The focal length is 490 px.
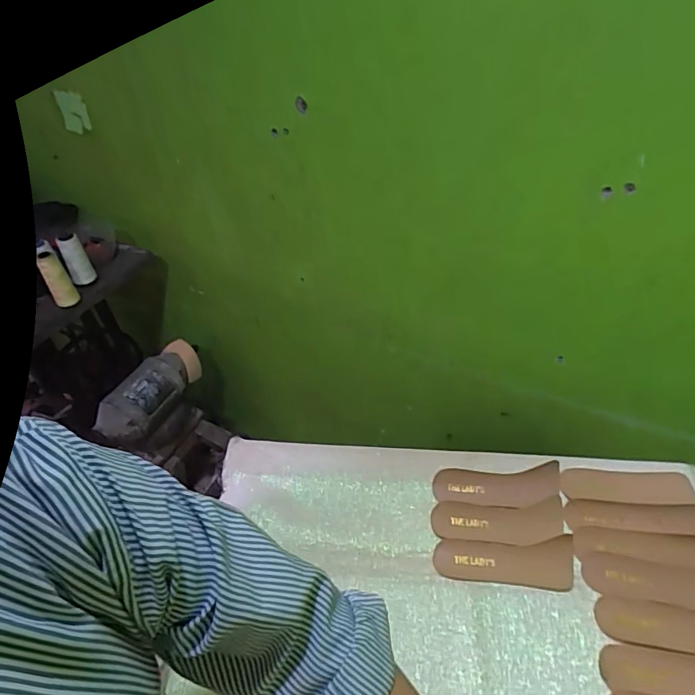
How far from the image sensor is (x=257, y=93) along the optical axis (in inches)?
32.21

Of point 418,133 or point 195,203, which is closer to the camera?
point 418,133

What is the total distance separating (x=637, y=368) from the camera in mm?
764

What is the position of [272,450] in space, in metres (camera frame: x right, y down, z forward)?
(-0.107, 0.147, 0.699)

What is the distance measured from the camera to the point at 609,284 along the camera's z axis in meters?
0.708

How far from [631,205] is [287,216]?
0.578 meters

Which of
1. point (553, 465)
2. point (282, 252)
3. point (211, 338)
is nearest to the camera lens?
point (553, 465)

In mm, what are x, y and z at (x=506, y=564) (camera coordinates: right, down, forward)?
(180, 244, 551)

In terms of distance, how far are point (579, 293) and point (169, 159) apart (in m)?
0.829

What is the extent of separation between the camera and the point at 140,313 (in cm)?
141.5

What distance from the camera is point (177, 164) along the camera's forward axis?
100.2 centimetres

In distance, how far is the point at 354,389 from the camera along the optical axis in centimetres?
117.5

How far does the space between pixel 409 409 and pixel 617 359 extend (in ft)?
1.476

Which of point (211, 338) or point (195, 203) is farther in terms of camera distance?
point (211, 338)

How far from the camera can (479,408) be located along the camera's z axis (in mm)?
989

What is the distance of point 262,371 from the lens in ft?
4.243

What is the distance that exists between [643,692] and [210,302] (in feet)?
3.537

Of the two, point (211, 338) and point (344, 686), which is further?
point (211, 338)

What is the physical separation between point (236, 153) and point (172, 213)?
27.2 centimetres

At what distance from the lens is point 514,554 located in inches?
21.93

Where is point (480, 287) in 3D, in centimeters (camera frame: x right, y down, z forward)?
(23.0, -10.3, 84.2)

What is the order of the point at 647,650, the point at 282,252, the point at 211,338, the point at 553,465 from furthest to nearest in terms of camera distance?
the point at 211,338, the point at 282,252, the point at 553,465, the point at 647,650

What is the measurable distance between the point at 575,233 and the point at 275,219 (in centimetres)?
54.1
